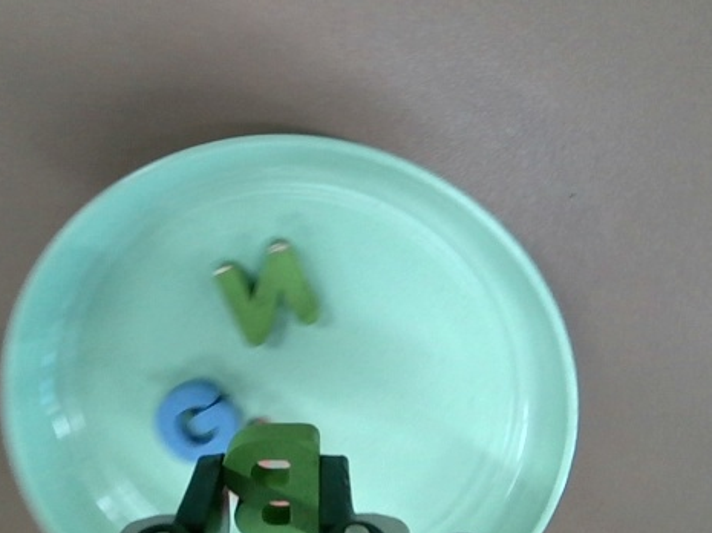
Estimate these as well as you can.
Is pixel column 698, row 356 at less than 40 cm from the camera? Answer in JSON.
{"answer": true}

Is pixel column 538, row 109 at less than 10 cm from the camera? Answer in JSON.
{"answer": false}

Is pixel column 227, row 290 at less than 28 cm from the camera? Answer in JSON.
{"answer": true}

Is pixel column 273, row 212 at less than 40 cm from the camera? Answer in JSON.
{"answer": true}

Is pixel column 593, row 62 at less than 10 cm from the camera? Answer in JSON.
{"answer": false}

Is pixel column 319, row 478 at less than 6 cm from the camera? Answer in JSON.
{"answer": false}

